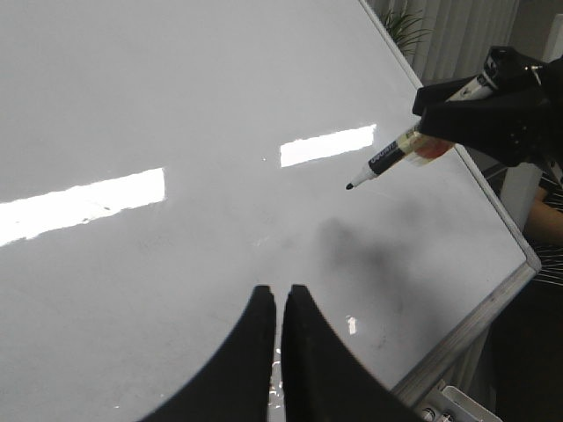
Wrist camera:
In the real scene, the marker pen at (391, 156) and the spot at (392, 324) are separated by 13.8 centimeters, point to point.
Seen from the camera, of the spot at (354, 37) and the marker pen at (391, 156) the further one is the spot at (354, 37).
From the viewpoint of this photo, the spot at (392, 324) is 35.5 centimeters away.
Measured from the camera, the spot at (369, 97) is 49.7 centimeters away.
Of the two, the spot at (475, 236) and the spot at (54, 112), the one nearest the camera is the spot at (54, 112).
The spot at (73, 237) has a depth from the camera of 24.3 centimeters.
